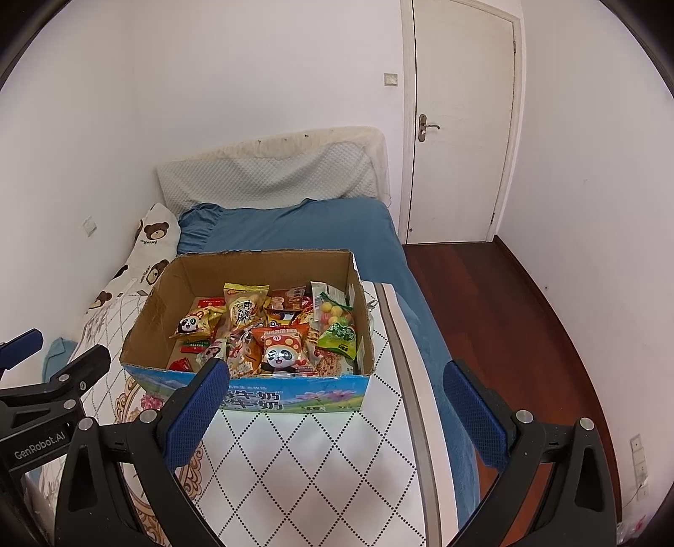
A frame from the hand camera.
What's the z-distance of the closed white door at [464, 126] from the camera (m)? Approximately 1.370m.
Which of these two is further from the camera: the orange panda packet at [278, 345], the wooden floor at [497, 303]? It would be the wooden floor.
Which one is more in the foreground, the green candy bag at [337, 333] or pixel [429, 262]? It looks like the green candy bag at [337, 333] is nearer.
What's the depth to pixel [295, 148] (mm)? It's about 1429mm away.
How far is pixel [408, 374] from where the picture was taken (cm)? Estimated at 35.9cm.
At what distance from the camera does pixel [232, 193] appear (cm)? Its depth is about 156.7cm.
